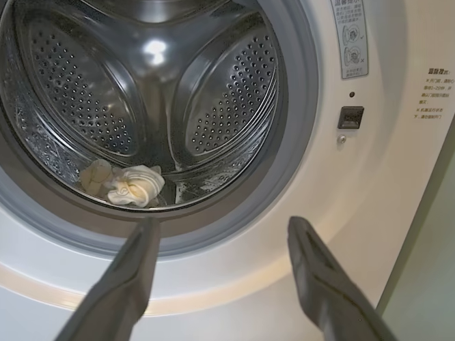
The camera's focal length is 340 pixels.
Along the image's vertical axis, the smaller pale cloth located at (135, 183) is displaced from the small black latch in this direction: down.
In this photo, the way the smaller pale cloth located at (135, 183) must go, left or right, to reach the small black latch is right.
